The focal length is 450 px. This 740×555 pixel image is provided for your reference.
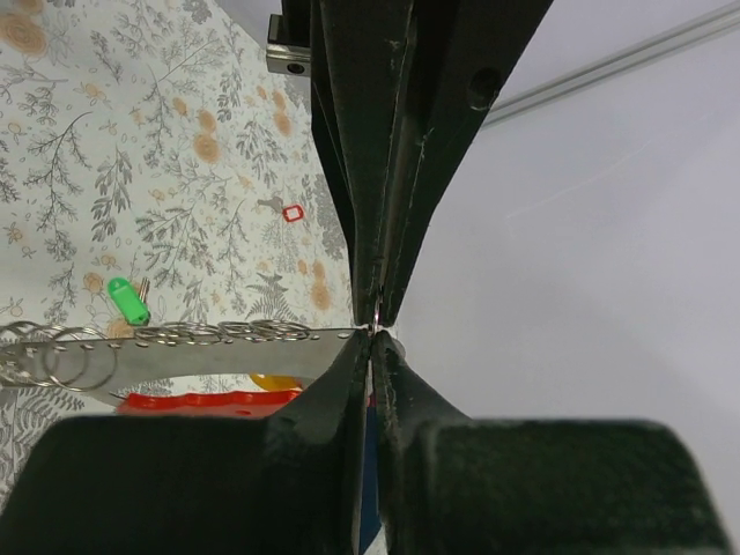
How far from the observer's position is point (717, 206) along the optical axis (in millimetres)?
669

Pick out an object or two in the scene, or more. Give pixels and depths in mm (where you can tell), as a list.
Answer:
- yellow-headed key (273,379)
- keyring (174,337)
- green-headed key (127,301): 430 mm

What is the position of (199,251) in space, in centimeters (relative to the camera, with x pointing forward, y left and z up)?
(52.0, 20.1, 3.6)

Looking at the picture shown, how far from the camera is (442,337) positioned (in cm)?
85.1

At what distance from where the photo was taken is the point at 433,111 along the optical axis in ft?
0.356

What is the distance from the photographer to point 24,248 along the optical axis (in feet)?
1.213

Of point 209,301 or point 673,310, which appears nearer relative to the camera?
point 209,301

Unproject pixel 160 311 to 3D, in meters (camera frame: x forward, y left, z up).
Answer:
(0.460, 0.218, -0.030)

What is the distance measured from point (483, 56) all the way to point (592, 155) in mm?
807

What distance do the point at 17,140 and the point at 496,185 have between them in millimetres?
749

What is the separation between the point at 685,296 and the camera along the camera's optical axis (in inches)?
25.80

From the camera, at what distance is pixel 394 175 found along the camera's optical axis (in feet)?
0.398

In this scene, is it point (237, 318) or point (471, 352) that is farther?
point (471, 352)

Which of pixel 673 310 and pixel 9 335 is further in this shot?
pixel 673 310

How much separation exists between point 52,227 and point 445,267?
66.0 cm

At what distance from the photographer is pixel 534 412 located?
71.8 centimetres

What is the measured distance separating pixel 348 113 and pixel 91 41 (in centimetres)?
50.1

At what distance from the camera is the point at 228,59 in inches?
25.07
